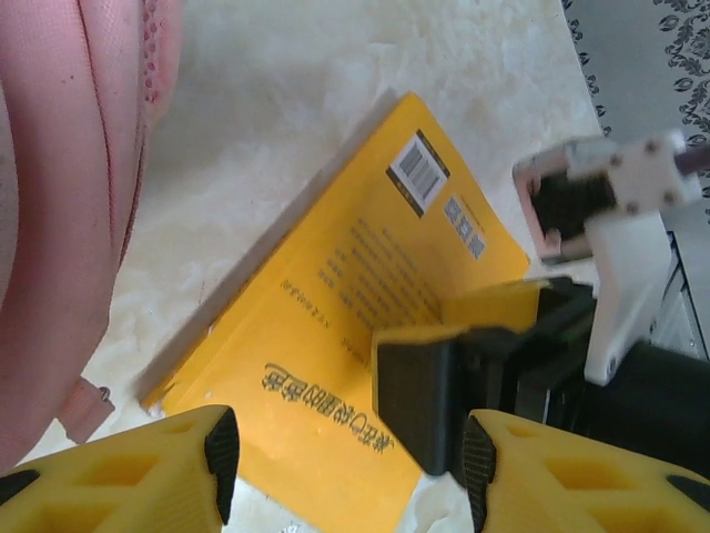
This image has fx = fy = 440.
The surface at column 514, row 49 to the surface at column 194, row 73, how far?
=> About 10.0 inches
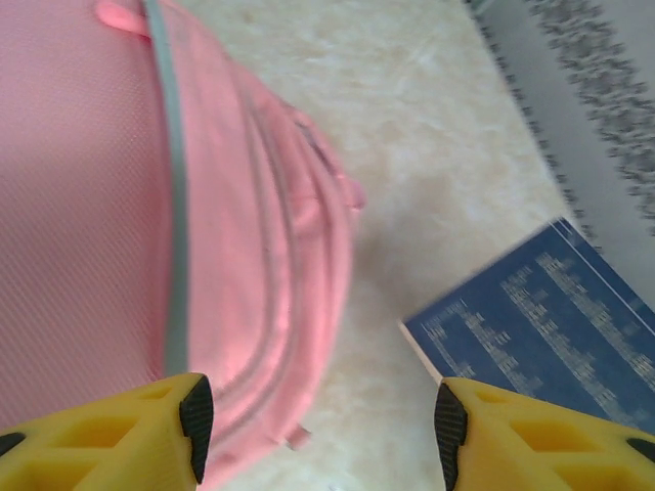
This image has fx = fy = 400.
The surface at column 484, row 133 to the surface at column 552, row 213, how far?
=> About 5.3 inches
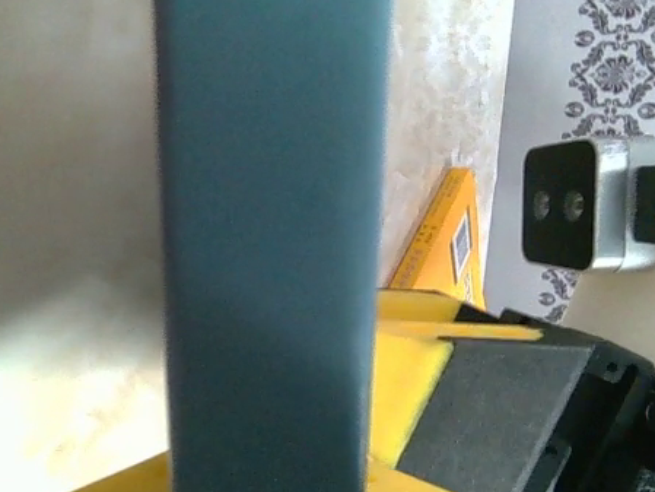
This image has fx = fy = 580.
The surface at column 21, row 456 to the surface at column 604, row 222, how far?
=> About 6.6 inches
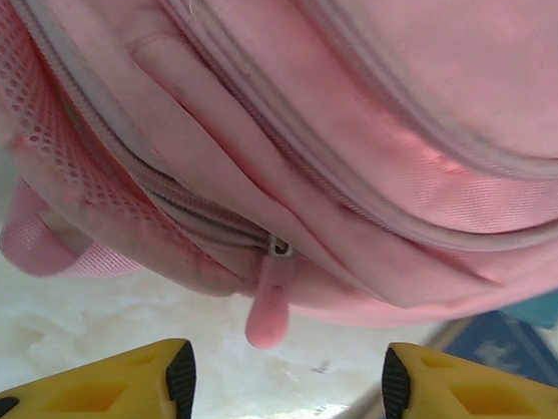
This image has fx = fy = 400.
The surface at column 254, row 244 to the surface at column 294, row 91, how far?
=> About 1.8 inches
